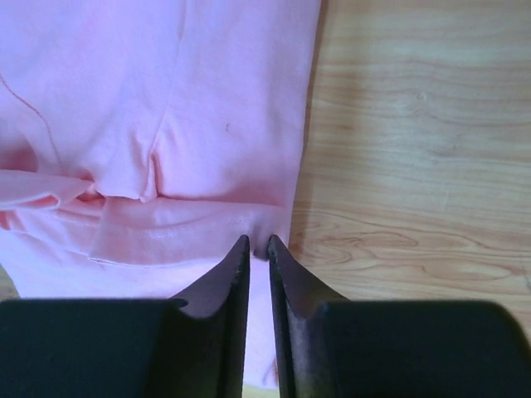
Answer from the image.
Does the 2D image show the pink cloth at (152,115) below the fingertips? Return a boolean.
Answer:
false
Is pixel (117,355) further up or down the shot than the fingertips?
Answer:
down
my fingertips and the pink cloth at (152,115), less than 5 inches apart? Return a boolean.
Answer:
true
